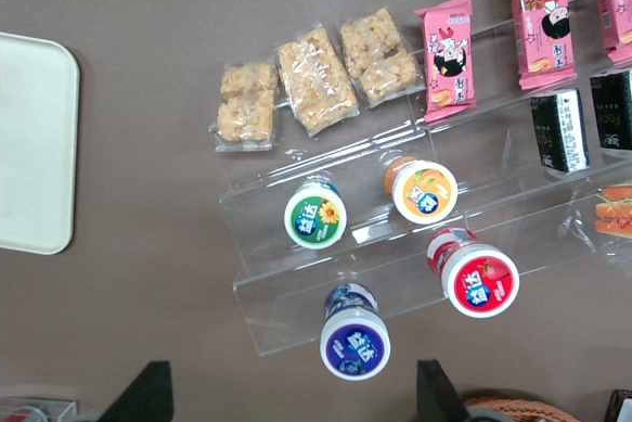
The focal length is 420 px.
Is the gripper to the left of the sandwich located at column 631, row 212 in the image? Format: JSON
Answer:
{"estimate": true}
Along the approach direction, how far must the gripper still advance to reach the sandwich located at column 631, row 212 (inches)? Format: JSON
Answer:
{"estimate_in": 8.0}
